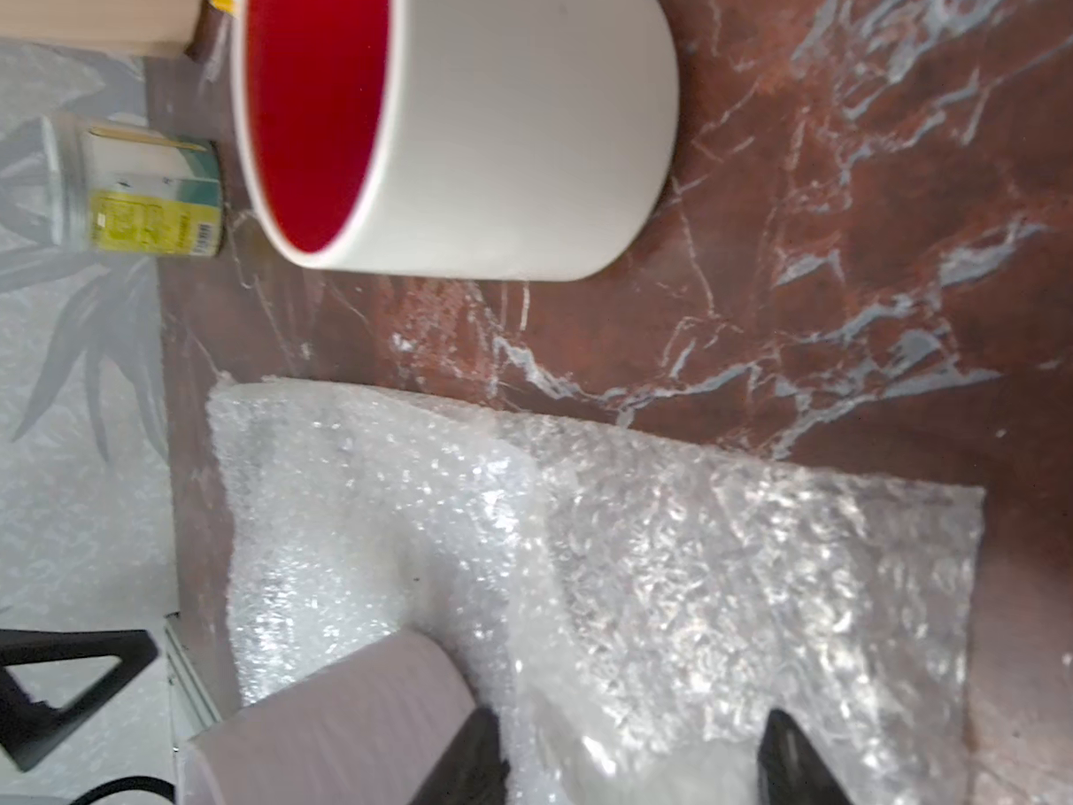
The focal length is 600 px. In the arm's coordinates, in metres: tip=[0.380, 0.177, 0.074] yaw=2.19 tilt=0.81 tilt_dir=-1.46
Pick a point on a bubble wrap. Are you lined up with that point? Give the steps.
Bubble wrap: at (646, 585)
Where the gripper would land if lowered straight down: (814, 597)
Gap right in the picture ≈ -0.053 m
Gap up in the picture ≈ -0.012 m (measured parallel to the ground, though from here the point appears above the landing spot)
Picture right, in the arm's axes = (cos(yaw), sin(yaw)) = (cos(2.19), sin(2.19)) = (-0.580, 0.814)
Picture up, in the arm's axes = (-sin(yaw), cos(yaw)) = (-0.814, -0.580)
Move = gap right × picture right + gap up × picture up = -0.053 × (-0.580, 0.814) + (-0.012) × (-0.814, -0.580) = (0.041, -0.036) m
Goal = tip + move = (0.380, 0.177) + (0.041, -0.036) = (0.421, 0.141) m
Length of the move = √(0.041² + (-0.036)²) = 0.055 m
Lined up (within 0.02 m)? 0.055 ≥ 0.02, so no
